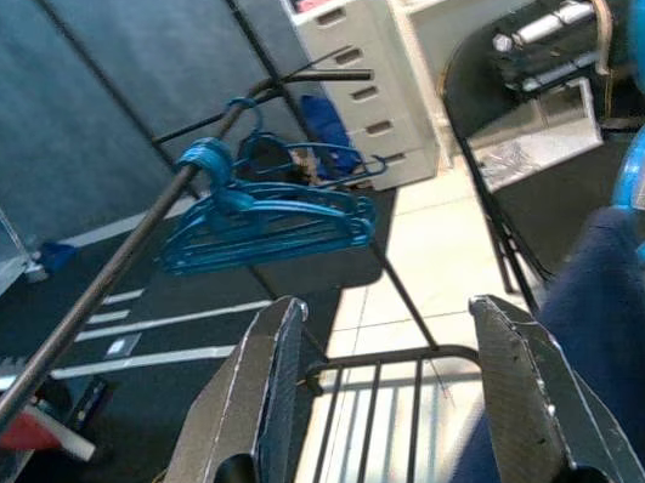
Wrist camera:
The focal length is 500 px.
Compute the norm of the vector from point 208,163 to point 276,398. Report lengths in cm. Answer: 57 centimeters
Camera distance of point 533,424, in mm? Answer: 74 millimeters
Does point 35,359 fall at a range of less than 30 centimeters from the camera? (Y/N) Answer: N
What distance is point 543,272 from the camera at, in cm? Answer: 89 centimeters
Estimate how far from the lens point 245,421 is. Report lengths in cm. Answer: 7 centimeters
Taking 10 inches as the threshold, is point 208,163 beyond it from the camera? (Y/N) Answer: Y
